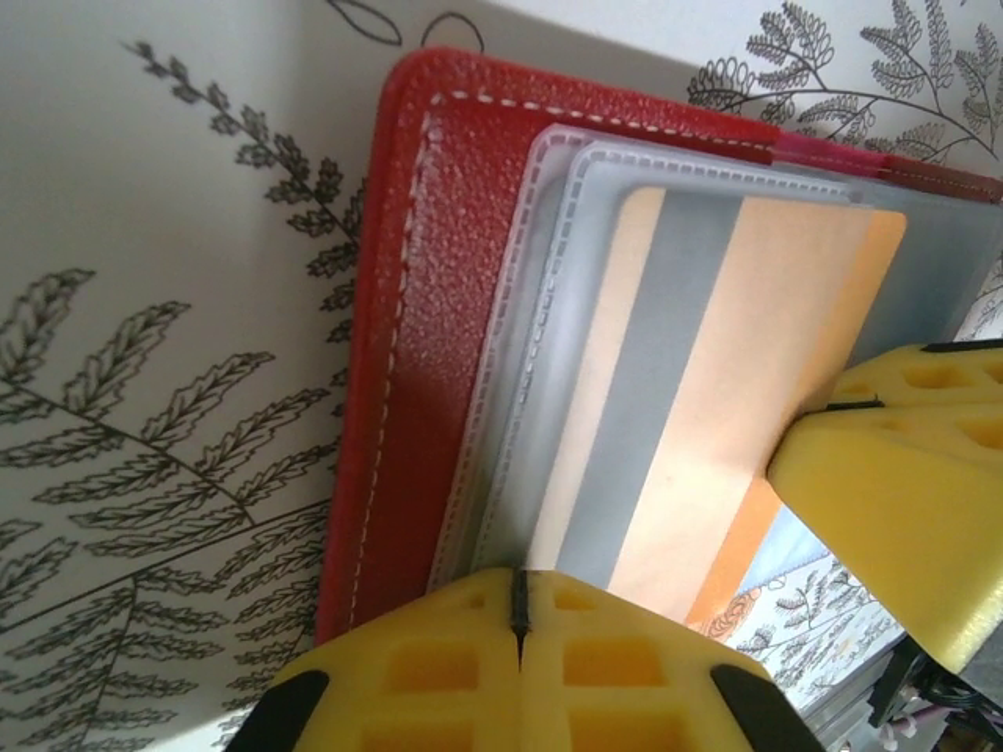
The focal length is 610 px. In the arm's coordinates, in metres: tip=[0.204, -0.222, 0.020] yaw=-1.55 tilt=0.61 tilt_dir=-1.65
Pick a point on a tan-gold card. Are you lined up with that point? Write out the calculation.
Tan-gold card: pixel (784, 315)
Going straight down, the gripper lands at: (486, 564)
Offset right in the image ≈ 0.043 m
Offset up in the image ≈ 0.039 m
Image right, in the arm's axes = (cos(yaw), sin(yaw)) = (cos(-1.55), sin(-1.55)) = (0.021, -1.000)
Image up, in the arm's axes = (-sin(yaw), cos(yaw)) = (1.000, 0.021)
Move = offset right * image right + offset up * image up = 0.043 * (0.021, -1.000) + 0.039 * (1.000, 0.021) = (0.040, -0.042) m
New position = tip + move = (0.204, -0.222) + (0.040, -0.042) = (0.244, -0.264) m
Length of the move = sqrt(0.040^2 + (-0.042)^2) = 0.058 m
Lined up (within 0.02 m)? 0.058 >= 0.02, so no
